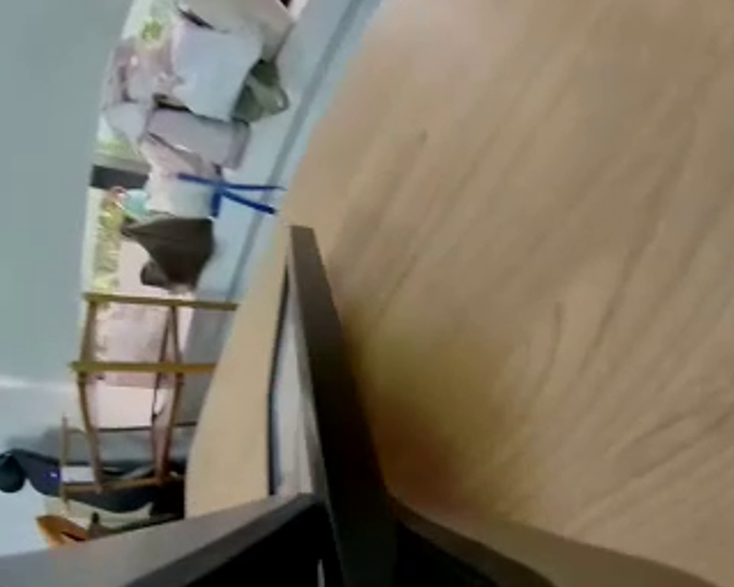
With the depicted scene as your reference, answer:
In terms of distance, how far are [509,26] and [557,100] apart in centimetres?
6.3

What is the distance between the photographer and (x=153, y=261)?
0.875 metres

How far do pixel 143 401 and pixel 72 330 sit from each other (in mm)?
402

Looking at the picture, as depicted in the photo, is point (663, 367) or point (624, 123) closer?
point (663, 367)

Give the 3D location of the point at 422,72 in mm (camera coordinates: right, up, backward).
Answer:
(37, 143, -208)

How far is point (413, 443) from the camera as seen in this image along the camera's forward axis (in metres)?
0.163

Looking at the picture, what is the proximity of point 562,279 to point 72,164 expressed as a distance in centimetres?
118.1

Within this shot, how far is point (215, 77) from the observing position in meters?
0.647

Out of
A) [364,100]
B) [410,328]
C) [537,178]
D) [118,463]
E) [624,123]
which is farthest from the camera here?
[118,463]

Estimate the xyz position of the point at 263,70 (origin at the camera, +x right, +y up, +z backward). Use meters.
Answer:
(-0.218, 0.494, -0.685)

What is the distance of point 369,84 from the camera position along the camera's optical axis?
0.257 m

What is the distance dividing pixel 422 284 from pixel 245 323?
0.265 metres

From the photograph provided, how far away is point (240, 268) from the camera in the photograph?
1018mm

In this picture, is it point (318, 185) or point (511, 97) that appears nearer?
point (511, 97)

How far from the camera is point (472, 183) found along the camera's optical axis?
165mm

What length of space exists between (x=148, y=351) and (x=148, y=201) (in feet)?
1.968

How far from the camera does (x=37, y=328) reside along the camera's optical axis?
3.230 ft

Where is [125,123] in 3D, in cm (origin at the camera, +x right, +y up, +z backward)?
(-54.1, 40.5, -66.1)

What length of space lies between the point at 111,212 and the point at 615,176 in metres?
1.287

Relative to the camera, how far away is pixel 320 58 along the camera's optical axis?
75.6 cm

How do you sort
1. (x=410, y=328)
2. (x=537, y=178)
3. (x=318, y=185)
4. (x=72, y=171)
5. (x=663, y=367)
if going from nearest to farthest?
(x=663, y=367)
(x=537, y=178)
(x=410, y=328)
(x=318, y=185)
(x=72, y=171)

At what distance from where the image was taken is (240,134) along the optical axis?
77.2 centimetres

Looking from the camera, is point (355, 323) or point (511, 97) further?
point (355, 323)
